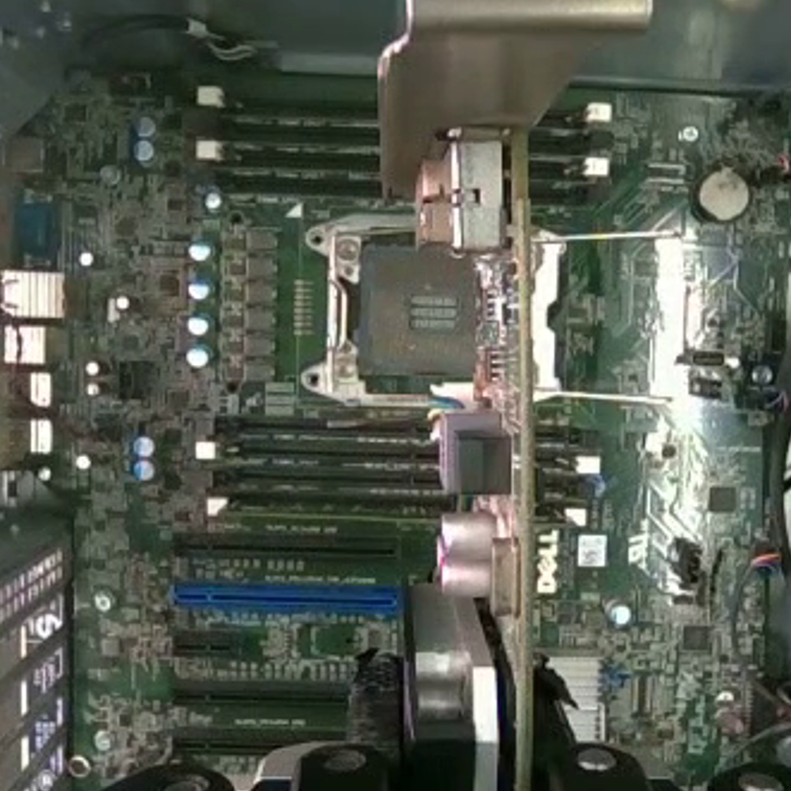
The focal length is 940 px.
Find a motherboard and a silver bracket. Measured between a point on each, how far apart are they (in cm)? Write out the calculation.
Motherboard: pixel (259, 364), depth ≈ 37.2 cm
Silver bracket: pixel (507, 10), depth ≈ 10.0 cm
Offset in the image plane ≈ 7.5 cm
Depth offset = 37.2 − 10.0 = 27.2 cm
Straight-line distance = √(offset in the image plane² + depth offset²) = √(7.5² + 27.2²) = 28.2 cm
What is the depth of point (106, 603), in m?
0.38
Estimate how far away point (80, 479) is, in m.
0.38
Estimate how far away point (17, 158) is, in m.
0.34
